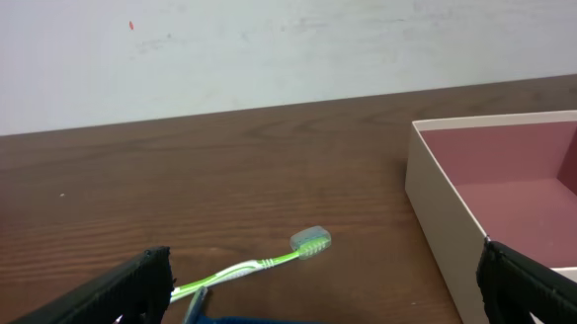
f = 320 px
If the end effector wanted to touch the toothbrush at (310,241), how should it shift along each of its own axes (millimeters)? Move 8 millimeters left, 150 millimeters down and 172 millimeters forward.
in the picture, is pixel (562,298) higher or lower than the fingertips In the picture, pixel (562,298) appears lower than the fingertips.
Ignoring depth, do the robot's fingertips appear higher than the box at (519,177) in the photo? No.
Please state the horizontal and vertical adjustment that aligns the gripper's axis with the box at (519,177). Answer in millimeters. The sideways and vertical offset from the gripper's axis to the box at (519,177) is 245 millimeters right and 132 millimeters down.
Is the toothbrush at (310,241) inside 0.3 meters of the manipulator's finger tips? yes
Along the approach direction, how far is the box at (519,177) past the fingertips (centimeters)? Roughly 26.4 centimeters ahead of the tips.
